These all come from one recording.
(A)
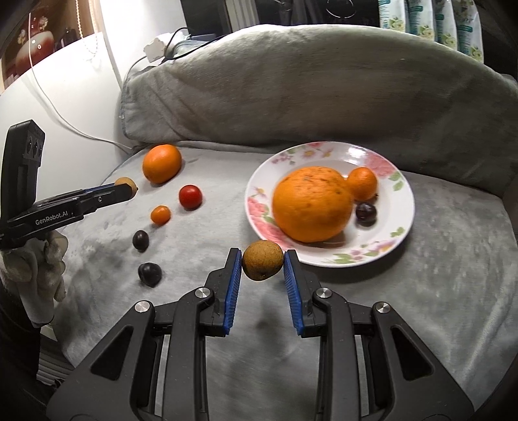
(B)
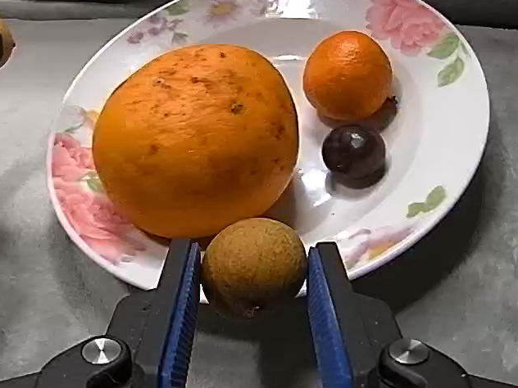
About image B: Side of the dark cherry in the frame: right.
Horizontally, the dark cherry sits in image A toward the left.
